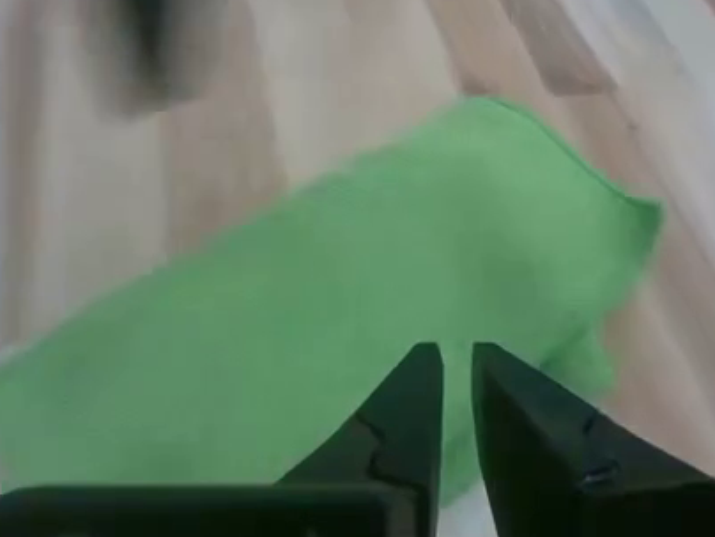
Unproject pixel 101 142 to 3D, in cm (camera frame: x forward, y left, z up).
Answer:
(23.5, 10.1, 5.0)

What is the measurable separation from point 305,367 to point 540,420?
0.125 meters

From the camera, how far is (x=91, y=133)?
0.236 meters

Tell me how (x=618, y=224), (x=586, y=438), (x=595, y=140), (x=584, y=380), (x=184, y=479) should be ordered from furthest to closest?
(x=595, y=140)
(x=618, y=224)
(x=584, y=380)
(x=184, y=479)
(x=586, y=438)

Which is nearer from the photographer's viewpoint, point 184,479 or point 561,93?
point 184,479

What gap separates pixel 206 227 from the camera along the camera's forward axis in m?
0.219

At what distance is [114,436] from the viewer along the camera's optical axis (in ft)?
0.569

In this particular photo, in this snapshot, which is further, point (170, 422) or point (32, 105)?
point (32, 105)

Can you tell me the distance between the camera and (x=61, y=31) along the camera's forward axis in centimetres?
26.4

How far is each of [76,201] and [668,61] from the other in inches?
11.64

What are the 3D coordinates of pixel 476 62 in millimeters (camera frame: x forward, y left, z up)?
(280, -60, 102)

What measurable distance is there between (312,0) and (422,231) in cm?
14.9

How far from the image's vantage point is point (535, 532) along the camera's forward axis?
7.2 cm

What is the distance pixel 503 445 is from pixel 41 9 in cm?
28.8

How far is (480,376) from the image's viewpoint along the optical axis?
0.319ft

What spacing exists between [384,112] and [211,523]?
0.780 feet

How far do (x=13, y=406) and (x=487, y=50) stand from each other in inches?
9.86

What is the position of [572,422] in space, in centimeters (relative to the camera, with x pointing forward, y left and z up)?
(7.0, -2.7, -1.9)

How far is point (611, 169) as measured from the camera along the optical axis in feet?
0.829

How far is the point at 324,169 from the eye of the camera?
0.778 feet

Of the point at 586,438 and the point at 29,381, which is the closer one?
the point at 586,438

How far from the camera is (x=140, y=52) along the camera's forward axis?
262 millimetres

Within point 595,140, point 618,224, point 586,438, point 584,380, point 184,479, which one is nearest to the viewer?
point 586,438
